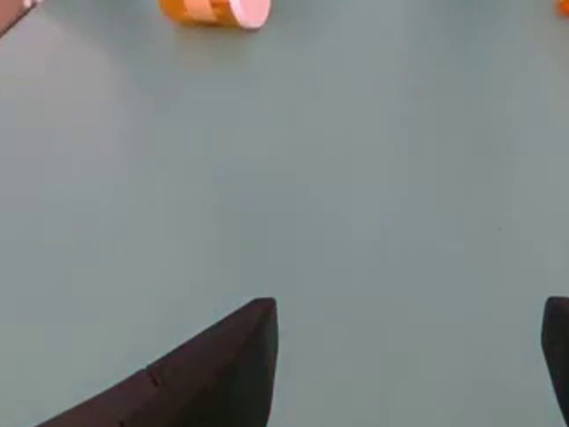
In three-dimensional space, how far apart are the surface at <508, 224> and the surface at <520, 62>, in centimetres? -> 13.2
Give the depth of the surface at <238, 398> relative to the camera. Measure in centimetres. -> 8.2
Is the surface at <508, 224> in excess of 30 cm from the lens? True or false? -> False
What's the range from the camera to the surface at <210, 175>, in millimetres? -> 282
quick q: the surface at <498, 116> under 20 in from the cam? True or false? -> True
